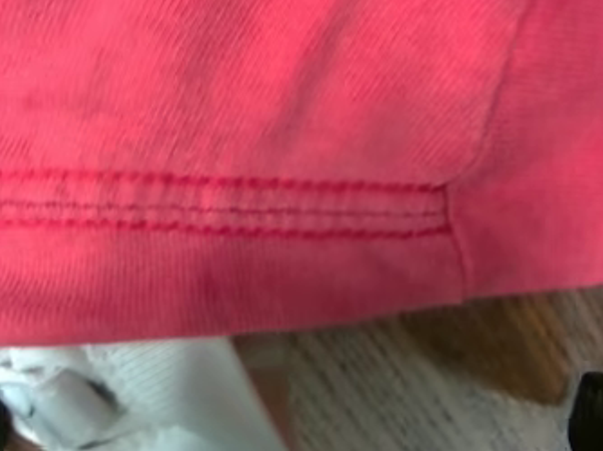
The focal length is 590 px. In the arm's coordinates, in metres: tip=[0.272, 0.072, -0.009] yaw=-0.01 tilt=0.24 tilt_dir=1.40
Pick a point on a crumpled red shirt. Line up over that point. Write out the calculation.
Crumpled red shirt: pixel (255, 69)
Going straight down, the gripper lands at: (285, 403)
Error right in the picture ≈ -0.005 m
Error up in the picture ≈ 0.053 m
Picture right, in the arm's axes = (cos(yaw), sin(yaw)) = (cos(-0.01), sin(-0.01)) = (1.000, -0.010)
Picture up, in the arm's axes = (-sin(yaw), cos(yaw)) = (0.010, 1.000)
Move = error right · picture right + error up · picture up = -0.005 · (1.000, -0.010) + 0.053 · (0.010, 1.000) = (-0.004, 0.053) m
Goal = tip + move = (0.272, 0.072) + (-0.004, 0.053) = (0.268, 0.125) m
Distance to move = √((-0.004)² + 0.053²) = 0.053 m
Already lined up (within 0.02 m)? 0.053 ≥ 0.02, so no
